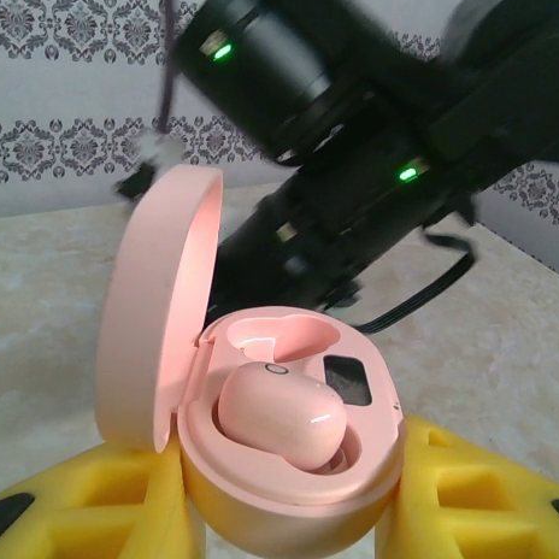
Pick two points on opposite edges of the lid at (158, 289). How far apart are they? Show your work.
Real size ≈ 4.6 cm
Opposite edges: (127, 442), (185, 165)
Apparent size = √((185 − 127)² + (442 − 165)²) = 283 px
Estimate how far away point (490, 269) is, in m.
0.687
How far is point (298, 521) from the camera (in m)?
0.065
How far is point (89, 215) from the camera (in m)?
0.571
